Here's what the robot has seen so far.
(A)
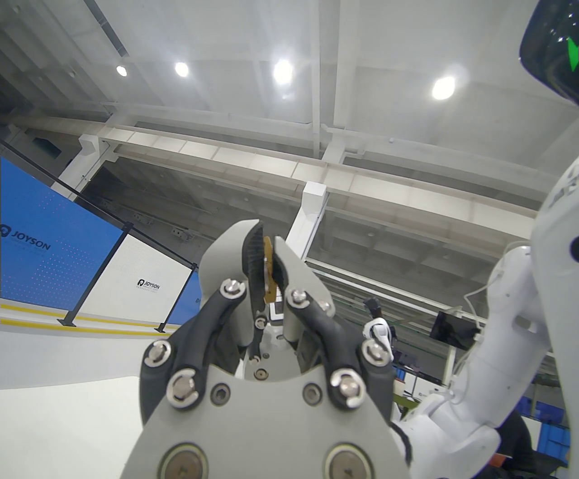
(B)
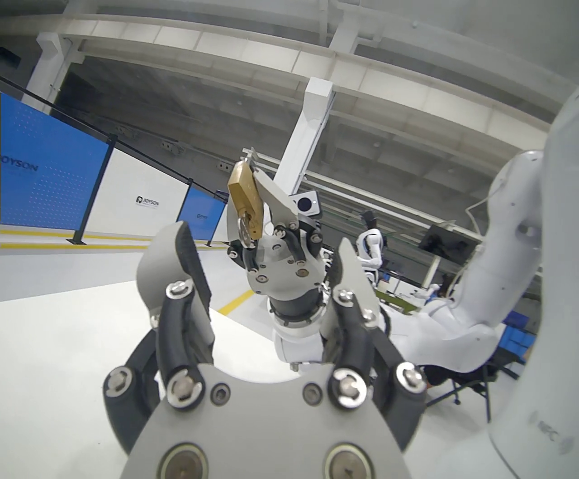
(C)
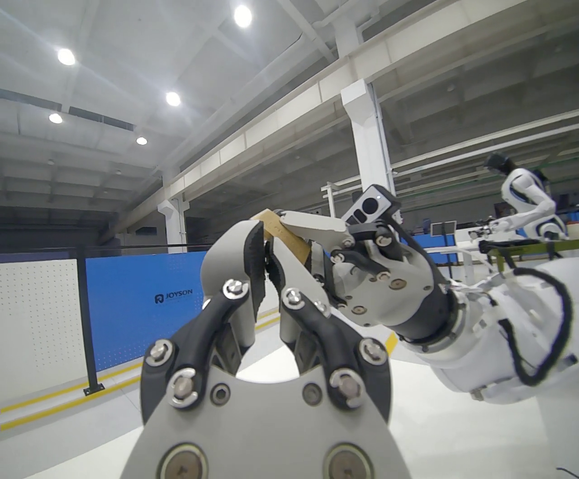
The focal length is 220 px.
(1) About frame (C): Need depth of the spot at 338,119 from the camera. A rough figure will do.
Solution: About 10 ft
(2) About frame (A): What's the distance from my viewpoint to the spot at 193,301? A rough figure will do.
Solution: About 13 ft
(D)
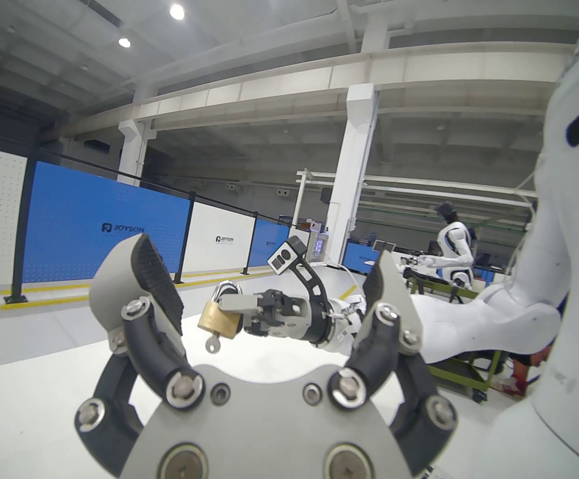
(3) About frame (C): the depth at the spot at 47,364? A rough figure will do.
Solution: About 5 ft
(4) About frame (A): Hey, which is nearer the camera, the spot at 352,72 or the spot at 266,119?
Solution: The spot at 352,72
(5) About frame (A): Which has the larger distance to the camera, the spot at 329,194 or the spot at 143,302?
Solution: The spot at 329,194
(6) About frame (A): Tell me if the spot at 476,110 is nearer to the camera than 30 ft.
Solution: Yes
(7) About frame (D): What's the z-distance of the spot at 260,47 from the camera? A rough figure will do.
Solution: About 24 ft
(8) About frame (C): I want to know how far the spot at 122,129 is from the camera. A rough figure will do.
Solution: About 12 ft
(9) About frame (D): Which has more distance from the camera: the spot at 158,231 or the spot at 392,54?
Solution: The spot at 392,54
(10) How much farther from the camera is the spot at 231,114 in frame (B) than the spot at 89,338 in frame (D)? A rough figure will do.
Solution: 16 ft
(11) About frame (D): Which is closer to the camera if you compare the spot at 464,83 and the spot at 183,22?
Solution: The spot at 464,83
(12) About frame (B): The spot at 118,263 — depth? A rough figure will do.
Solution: About 7 ft
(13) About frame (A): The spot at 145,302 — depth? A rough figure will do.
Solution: About 9 ft
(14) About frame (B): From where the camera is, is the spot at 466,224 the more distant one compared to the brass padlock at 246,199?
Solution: Yes
